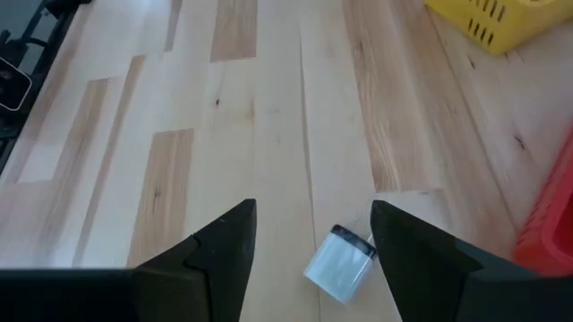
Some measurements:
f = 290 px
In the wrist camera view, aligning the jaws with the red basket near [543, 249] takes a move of 4 in to the right and 1 in down.
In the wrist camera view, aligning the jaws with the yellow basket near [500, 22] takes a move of 6 in to the right and 3 in up.
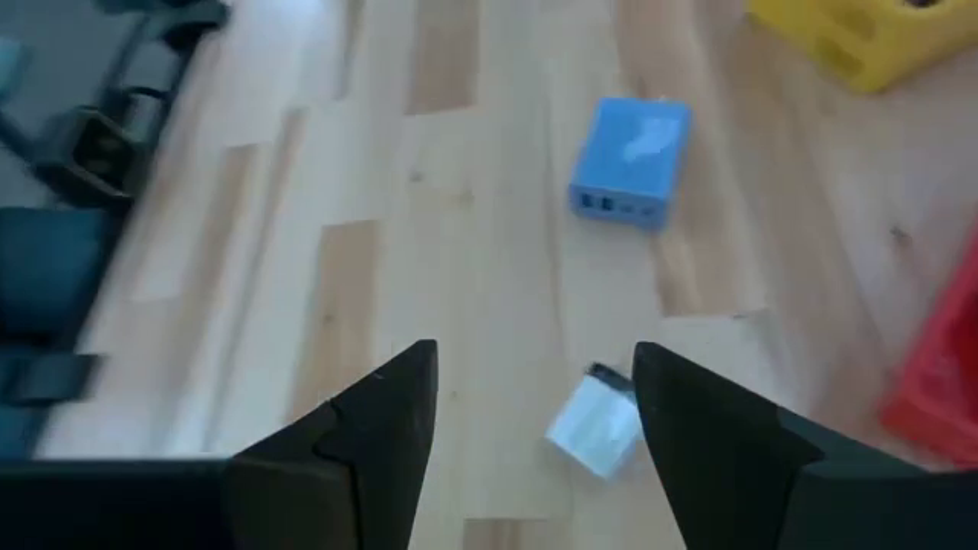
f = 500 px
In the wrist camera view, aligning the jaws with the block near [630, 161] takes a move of 2 in to the right and 1 in up.
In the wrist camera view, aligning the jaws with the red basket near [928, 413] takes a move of 4 in to the right and 1 in down.
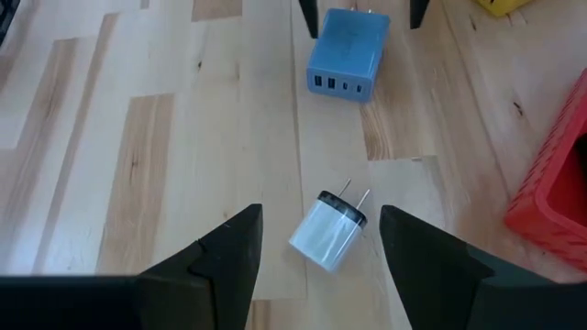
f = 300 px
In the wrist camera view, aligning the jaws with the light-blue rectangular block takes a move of 1 in to the right and 2 in up.
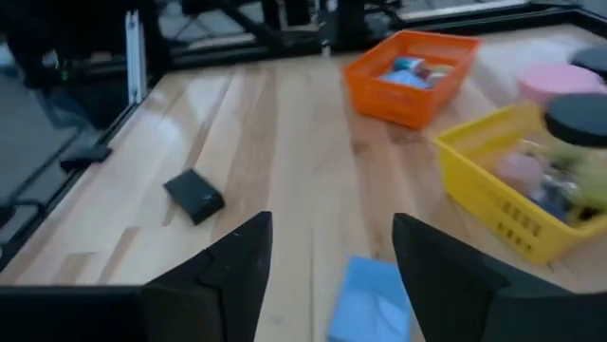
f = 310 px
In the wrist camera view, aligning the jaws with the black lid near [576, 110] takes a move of 6 in to the right and 1 in up.
